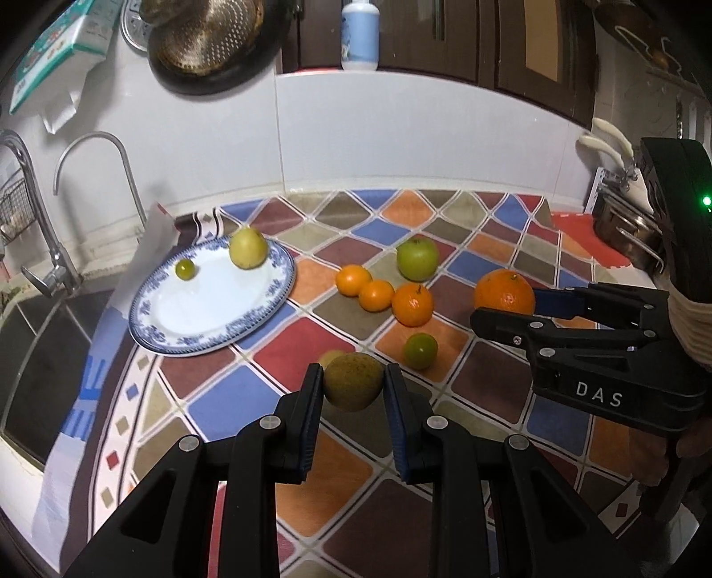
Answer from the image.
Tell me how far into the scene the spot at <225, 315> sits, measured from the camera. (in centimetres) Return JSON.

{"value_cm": 26.5}

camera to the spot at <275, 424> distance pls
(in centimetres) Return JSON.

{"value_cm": 7.4}

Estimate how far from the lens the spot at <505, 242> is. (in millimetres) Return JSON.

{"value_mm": 387}

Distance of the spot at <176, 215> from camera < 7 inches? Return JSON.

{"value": false}

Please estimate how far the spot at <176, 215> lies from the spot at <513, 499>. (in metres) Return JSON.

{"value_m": 0.536}

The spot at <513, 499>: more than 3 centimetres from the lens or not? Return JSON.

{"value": true}

